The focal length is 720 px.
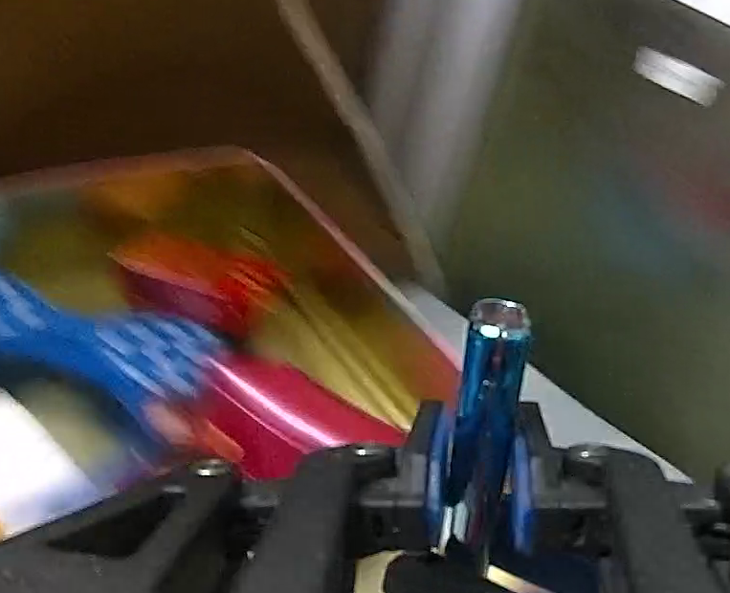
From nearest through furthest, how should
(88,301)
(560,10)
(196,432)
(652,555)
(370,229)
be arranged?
(652,555) → (196,432) → (88,301) → (560,10) → (370,229)

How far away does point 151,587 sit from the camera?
0.068 m

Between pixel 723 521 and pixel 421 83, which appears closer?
pixel 723 521

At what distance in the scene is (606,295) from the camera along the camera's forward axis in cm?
48.0

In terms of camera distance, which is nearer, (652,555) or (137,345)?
(652,555)

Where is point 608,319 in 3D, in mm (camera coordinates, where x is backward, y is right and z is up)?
(-485, 172, -18)

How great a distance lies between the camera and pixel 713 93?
0.374 meters

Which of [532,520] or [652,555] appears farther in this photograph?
[532,520]

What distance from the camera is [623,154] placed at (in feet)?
1.427

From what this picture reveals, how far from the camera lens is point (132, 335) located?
1.118ft

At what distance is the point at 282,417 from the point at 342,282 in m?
0.105

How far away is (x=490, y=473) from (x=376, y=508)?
29 mm

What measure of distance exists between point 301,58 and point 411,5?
0.101 meters

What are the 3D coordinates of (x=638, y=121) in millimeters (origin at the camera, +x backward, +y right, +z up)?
(-419, 173, 111)

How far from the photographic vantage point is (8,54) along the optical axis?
332 millimetres

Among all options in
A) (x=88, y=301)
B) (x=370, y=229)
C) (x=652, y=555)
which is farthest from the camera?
(x=370, y=229)

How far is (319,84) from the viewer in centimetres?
50.1

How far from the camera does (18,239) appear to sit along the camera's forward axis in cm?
37.2

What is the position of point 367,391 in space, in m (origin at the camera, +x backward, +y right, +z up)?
(-0.371, 0.001, -0.050)

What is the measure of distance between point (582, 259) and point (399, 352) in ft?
0.652

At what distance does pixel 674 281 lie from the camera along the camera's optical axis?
434 mm

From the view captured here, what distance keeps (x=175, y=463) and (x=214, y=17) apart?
270 mm

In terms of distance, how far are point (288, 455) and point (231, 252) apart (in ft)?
0.590
